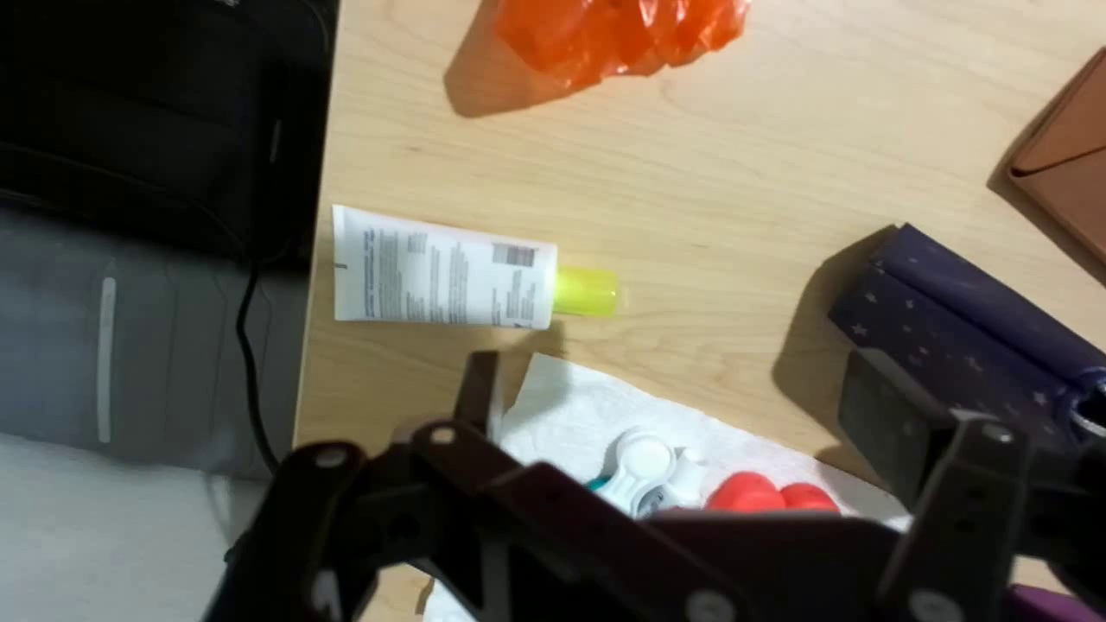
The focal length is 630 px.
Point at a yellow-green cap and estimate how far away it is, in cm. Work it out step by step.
Location: (585, 296)
Opposite edges: (555, 289), (618, 295)
Size in pixels = √((618 − 555)² + (295 − 289)²) = 63 px
Actual size ≈ 2.8 cm
Distance = focal length × actual size ÷ size in pixels = 630 × 2.8 ÷ 63 = 28.0 cm
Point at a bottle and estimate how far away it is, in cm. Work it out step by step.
Location: (420, 270)
Opposite edges: (334, 262), (614, 275)
Size in pixels = √((614 − 334)² + (275 − 262)²) = 280 px
Actual size ≈ 12.5 cm
Distance = focal length × actual size ÷ size in pixels = 630 × 12.5 ÷ 280 = 28.1 cm
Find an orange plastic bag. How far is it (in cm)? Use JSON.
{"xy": [585, 40], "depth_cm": 23.1}
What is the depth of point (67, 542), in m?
0.96
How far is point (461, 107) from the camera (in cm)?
26.8
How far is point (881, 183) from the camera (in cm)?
30.0
